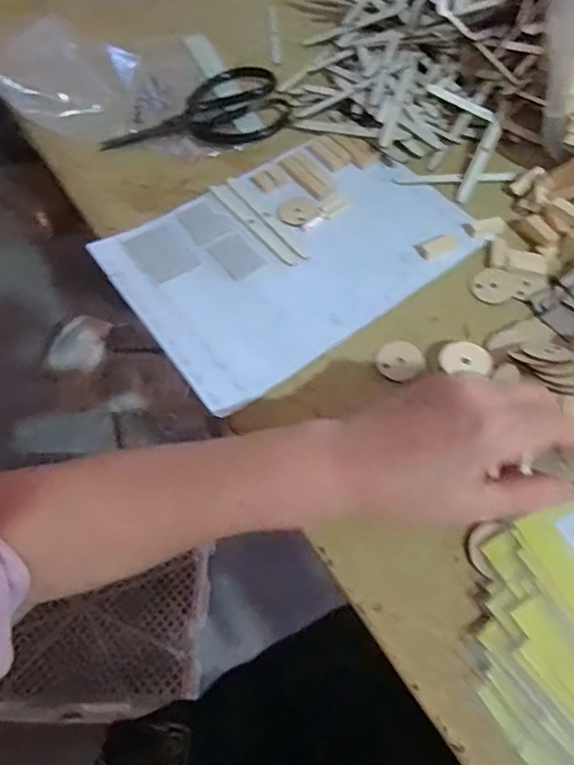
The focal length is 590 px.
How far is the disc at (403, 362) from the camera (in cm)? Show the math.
Opposite edges: (374, 362), (425, 362)
Real size across the line of sight ≈ 3.7 cm
Apparent size = 425 - 374 = 51 px
Depth = focal length · real size / apparent size = 590 · 3.7 / 51 = 42.8 cm
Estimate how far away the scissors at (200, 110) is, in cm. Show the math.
Opposite edges: (106, 150), (282, 92)
Real size across the line of sight ≈ 18.4 cm
Apparent size = √((282 - 106)² + (150 - 92)²) = 185 px
Depth = focal length · real size / apparent size = 590 · 18.4 / 185 = 58.7 cm
